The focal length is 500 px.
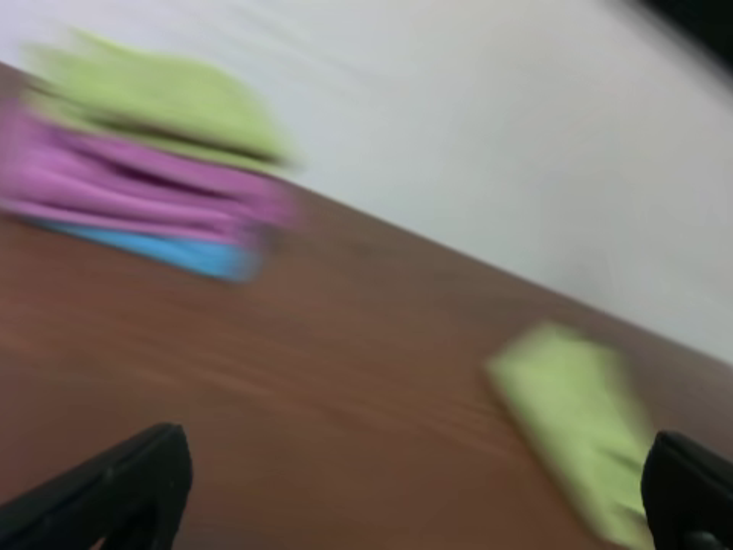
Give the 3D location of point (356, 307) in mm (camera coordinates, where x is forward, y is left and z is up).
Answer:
(461, 8, -30)

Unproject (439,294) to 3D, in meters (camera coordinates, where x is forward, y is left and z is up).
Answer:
(0.563, -0.084, -0.022)

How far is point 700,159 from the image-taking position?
69.3cm

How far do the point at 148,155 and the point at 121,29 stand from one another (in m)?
0.277

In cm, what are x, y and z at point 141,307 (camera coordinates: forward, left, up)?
(34.0, 14.6, -2.2)

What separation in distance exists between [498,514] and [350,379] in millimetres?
141

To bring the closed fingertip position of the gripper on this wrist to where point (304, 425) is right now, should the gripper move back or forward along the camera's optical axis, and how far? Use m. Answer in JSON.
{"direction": "forward", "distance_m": 0.228}

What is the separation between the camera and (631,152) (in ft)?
2.210

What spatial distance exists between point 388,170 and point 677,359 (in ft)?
1.940

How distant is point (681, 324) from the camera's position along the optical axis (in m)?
0.881

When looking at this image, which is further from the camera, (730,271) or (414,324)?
(730,271)

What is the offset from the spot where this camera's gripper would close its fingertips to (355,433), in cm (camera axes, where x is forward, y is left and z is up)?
(24.2, 1.5, -7.3)

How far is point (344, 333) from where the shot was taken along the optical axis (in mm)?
420

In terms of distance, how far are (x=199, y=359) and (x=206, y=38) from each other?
1.253 feet

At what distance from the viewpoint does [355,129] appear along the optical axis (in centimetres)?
61.5

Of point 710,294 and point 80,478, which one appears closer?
point 80,478

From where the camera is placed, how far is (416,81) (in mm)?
593

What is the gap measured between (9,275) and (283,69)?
36.5cm

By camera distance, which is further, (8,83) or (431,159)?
(431,159)

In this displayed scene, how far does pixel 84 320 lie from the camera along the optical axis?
31.1 cm

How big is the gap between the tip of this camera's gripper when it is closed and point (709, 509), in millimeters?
50

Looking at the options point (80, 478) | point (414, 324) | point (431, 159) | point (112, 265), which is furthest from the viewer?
point (431, 159)

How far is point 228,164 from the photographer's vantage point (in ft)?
1.256

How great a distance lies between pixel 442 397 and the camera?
1.350ft

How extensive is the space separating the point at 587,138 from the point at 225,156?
1.650 ft

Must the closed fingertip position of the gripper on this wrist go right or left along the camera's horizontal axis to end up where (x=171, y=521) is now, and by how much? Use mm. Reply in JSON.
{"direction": "left", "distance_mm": 44}

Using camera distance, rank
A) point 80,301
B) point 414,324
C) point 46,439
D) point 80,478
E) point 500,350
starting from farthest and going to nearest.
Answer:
point 500,350, point 414,324, point 80,301, point 46,439, point 80,478
